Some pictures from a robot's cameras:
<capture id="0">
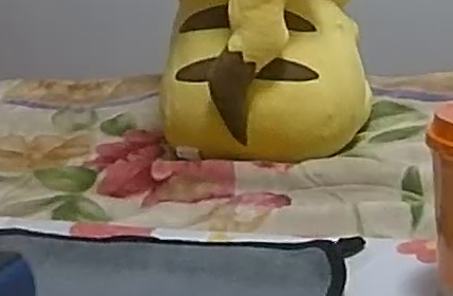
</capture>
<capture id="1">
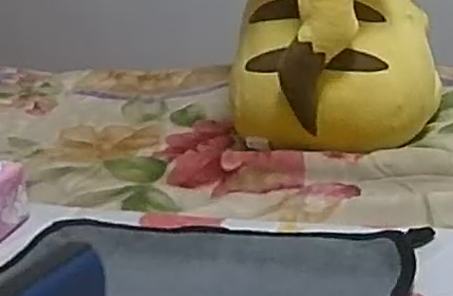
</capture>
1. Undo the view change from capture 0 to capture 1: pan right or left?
right
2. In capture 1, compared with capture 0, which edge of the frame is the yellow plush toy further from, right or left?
left
